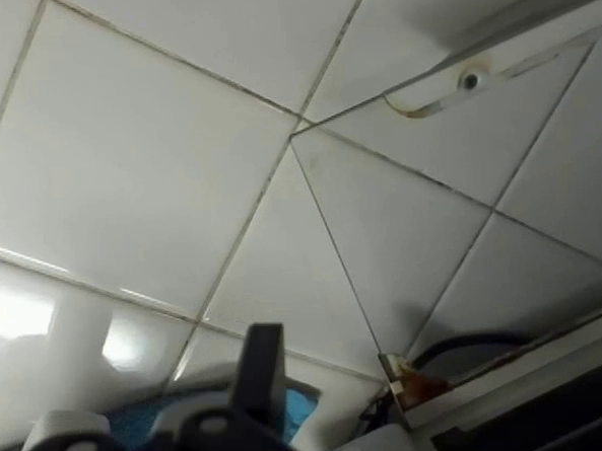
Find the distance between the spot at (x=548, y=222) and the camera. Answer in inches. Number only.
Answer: 15.0
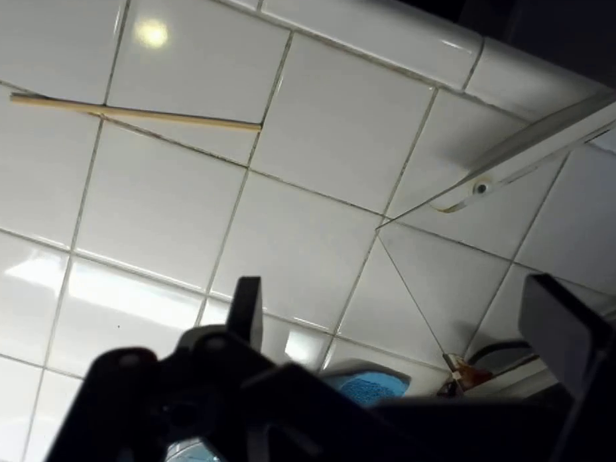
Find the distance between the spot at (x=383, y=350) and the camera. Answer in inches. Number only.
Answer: 16.5
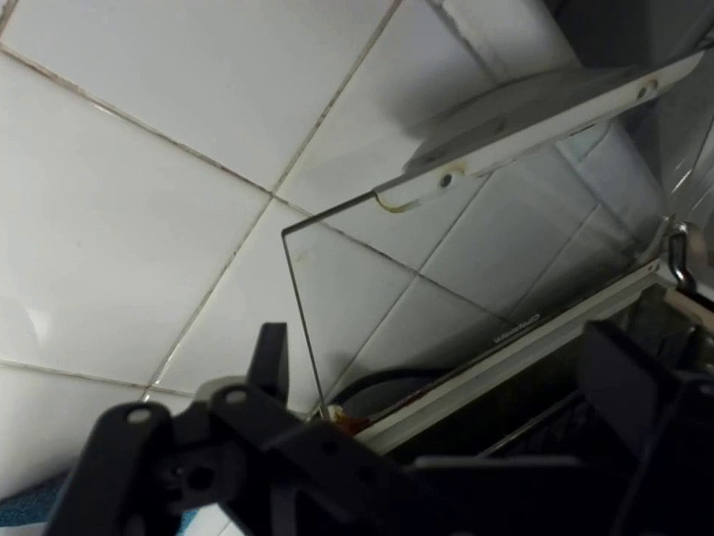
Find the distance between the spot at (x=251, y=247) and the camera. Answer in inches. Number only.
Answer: 9.7
